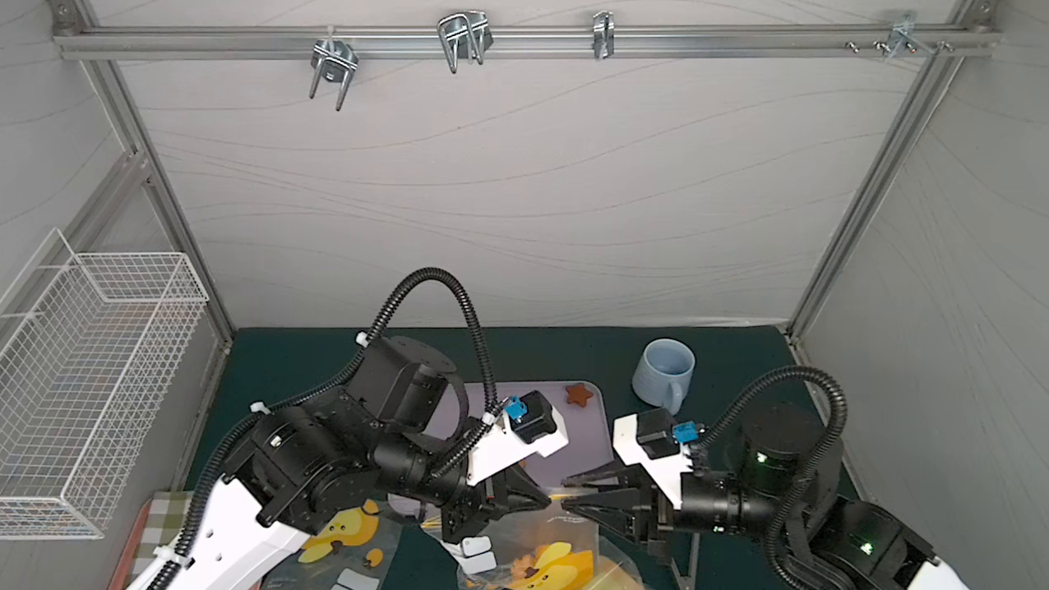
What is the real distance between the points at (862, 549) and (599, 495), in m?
0.221
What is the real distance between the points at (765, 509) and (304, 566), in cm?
67.4
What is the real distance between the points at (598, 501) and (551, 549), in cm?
10.9
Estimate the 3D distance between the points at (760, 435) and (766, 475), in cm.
3.1
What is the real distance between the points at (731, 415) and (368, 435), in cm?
27.3
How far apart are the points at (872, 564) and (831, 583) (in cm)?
3.3
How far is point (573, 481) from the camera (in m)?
0.583
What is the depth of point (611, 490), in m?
0.595
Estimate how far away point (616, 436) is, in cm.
49.4
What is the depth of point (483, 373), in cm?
48.8
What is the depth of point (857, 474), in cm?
108.7
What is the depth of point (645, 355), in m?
1.091
